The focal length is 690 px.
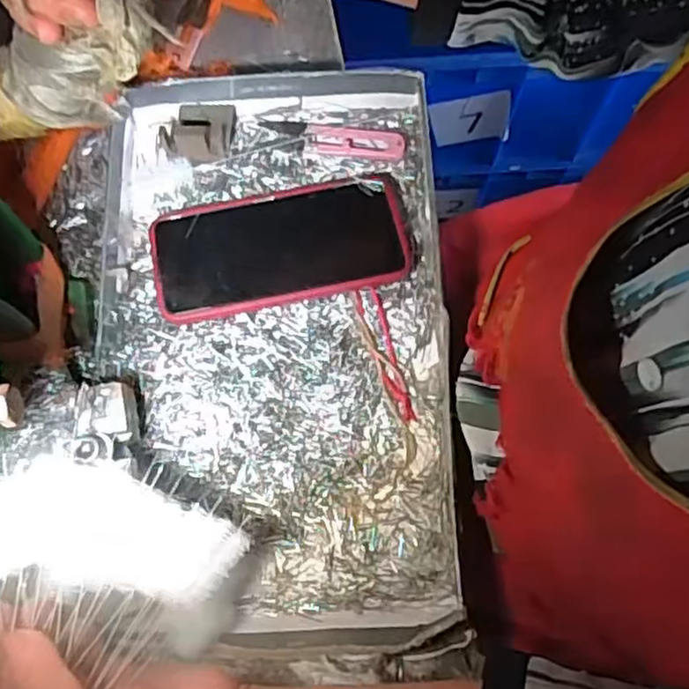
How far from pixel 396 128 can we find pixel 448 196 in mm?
598

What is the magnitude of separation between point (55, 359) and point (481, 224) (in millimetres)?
312

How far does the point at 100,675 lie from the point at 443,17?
1.173ft

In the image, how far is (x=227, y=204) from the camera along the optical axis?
0.46m

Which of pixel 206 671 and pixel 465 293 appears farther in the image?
pixel 465 293

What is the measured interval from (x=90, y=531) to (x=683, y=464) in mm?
256

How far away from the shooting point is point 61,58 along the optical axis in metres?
0.32

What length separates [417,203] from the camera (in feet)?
1.54

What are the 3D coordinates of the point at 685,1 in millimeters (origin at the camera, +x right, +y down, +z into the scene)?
(145, -146, 292)

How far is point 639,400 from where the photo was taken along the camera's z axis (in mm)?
273

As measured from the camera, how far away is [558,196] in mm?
523

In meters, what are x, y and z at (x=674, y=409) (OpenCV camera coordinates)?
(0.120, 0.024, 0.250)

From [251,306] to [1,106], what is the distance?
17.1 centimetres

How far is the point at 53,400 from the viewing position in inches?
14.45

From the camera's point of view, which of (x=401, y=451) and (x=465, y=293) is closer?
(x=401, y=451)

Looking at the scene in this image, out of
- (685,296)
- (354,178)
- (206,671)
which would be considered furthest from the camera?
(354,178)

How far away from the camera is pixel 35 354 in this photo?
0.38 m

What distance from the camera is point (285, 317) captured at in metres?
0.45

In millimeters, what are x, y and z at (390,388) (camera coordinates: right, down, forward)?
(29, 28, 433)

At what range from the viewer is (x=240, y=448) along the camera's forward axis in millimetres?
417

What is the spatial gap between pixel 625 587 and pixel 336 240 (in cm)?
41.7

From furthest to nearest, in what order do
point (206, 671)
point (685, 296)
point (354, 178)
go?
point (354, 178) > point (206, 671) > point (685, 296)

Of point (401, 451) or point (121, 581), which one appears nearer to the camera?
point (121, 581)
